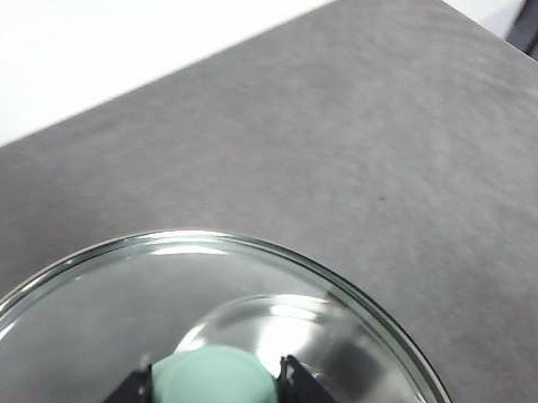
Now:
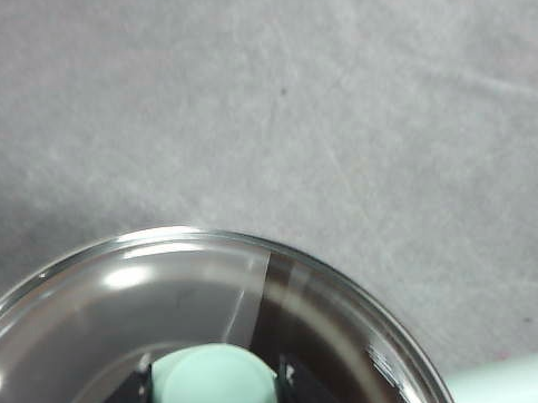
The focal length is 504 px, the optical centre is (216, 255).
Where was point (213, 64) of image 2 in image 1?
[330, 168]
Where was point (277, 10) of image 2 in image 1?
[387, 135]
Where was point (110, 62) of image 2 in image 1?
[254, 155]
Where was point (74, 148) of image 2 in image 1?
[219, 212]
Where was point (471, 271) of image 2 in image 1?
[512, 367]
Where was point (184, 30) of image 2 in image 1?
[312, 139]
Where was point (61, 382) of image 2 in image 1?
hidden
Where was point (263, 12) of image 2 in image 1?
[375, 135]
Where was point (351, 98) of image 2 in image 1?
[435, 213]
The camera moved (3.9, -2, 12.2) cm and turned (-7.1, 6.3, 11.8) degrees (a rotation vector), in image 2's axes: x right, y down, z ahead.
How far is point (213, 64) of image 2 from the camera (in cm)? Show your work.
In image 1: (330, 168)
Lens distortion: small
With the camera's turn undone = (330, 168) rotated by (7.1, -6.3, -11.8) degrees = (249, 88)
Disparity in x = 249 − 213 = 36 px
Pixels from centre = 249 − 216 = 33 px
Depth = (focal length × move right − pixels from centre × move ahead) / disparity = (504 × 3.9 − 33 × 12.2) / 36 = (1965.6 − 402.6) / 36 = 1563 / 36 = 43.4 cm
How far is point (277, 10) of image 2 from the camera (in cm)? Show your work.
In image 1: (387, 135)
Lens distortion: small
With the camera's turn undone = (387, 135) rotated by (7.1, -6.3, -11.8) degrees = (299, 44)
Disparity in y = 44 − 10 = 34 px
Pixels from centre = 44 − 255 = -211 px
Depth = (focal length × move down − pixels from centre × move ahead) / disparity = (504 × (-2) − (-211) × 12.2) / 34 = (-1008 − (-2574.2)) / 34 = 1566.2 / 34 = 46.1 cm
